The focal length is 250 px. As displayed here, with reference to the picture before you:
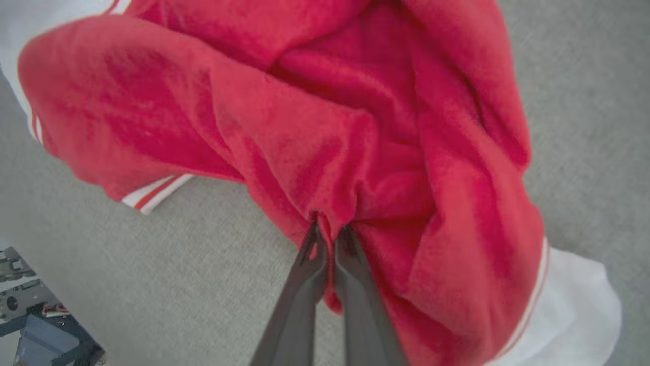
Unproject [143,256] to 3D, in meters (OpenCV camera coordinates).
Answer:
(-0.106, 0.044, 0.147)

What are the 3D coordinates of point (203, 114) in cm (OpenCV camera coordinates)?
(-5.5, -3.1, 11.4)

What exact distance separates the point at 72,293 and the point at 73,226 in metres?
0.047

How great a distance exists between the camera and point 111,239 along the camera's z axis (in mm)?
150

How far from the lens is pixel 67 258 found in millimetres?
159

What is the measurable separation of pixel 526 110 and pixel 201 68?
0.153m

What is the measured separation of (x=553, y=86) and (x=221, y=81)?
0.519 feet

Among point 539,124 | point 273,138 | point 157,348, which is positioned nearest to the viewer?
point 273,138

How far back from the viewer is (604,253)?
0.390 feet

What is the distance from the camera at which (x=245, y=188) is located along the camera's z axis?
0.133 metres

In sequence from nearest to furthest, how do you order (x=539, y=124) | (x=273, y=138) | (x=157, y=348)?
(x=273, y=138) → (x=539, y=124) → (x=157, y=348)

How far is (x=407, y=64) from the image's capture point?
113mm

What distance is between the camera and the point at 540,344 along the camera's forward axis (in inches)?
4.46

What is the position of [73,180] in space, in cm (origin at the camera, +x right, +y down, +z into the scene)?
(-15.6, -0.2, 15.2)

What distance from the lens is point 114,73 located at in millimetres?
113

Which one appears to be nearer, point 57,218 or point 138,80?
point 138,80

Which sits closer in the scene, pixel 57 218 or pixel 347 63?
pixel 347 63

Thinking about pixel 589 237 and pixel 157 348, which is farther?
pixel 157 348

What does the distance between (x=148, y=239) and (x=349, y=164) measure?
0.414 feet

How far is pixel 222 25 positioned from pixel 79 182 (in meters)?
0.134

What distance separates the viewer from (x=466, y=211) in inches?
3.74

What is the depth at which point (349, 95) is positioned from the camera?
114 millimetres

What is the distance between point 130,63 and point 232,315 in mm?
135
